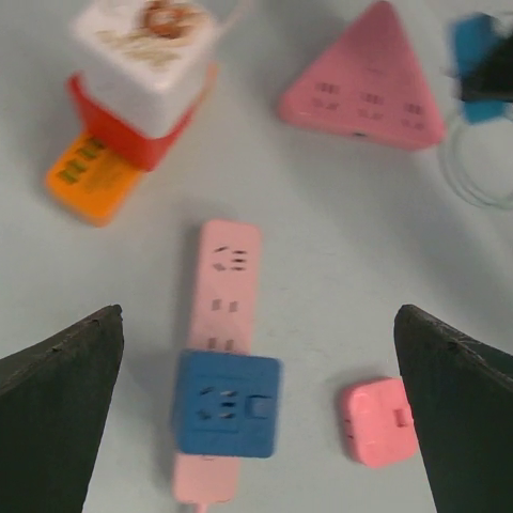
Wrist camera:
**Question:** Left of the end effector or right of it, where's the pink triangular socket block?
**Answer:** Right.

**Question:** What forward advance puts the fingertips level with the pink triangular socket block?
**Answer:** 27.7 centimeters.

